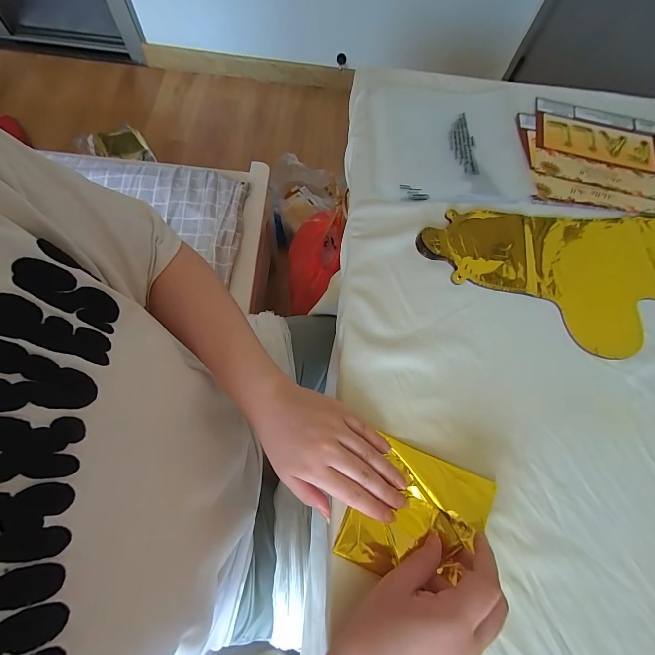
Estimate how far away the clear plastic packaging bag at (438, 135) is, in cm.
46.1
